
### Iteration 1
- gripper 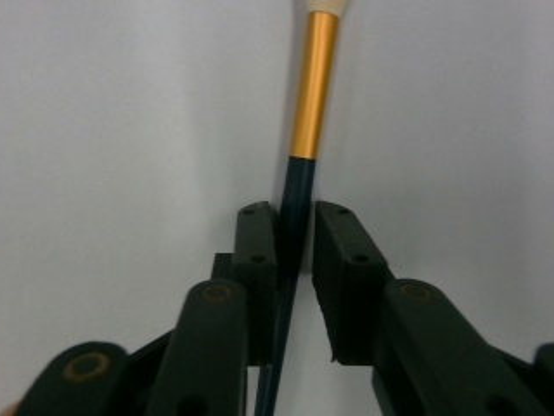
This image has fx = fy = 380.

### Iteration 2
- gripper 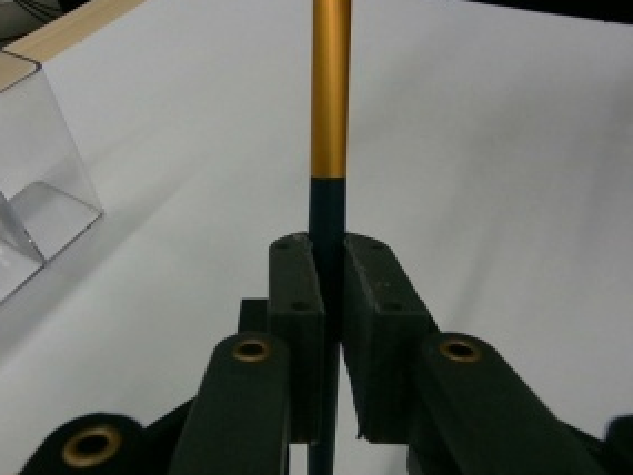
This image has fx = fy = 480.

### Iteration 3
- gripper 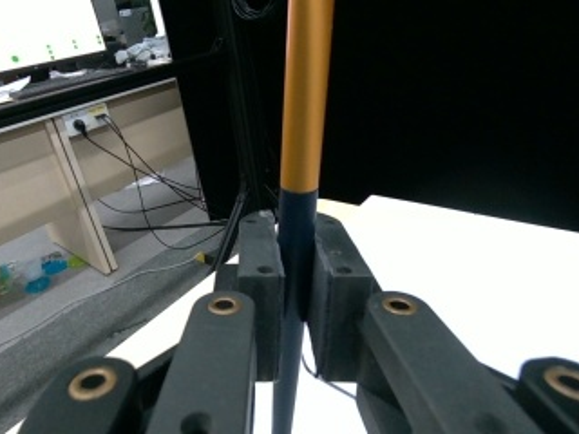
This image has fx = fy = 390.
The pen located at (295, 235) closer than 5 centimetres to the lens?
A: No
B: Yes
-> A
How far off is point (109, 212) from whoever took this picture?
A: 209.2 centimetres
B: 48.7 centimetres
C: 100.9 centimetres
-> A
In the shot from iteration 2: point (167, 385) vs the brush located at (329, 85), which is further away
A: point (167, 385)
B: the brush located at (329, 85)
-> A
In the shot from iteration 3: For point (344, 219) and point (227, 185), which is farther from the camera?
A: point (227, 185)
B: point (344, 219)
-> A
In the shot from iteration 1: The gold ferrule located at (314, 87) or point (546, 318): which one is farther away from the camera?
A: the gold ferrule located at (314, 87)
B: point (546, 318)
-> B
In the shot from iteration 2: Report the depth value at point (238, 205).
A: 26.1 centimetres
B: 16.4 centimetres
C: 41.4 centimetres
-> A
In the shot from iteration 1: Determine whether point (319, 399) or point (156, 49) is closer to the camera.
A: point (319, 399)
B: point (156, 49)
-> B
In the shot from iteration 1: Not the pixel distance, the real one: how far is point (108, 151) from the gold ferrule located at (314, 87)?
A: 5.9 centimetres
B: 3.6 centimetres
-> A
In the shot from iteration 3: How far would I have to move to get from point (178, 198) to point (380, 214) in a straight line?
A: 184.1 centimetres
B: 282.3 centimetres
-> A
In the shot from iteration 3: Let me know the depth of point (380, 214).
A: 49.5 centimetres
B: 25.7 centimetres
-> A
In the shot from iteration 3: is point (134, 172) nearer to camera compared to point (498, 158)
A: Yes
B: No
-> B
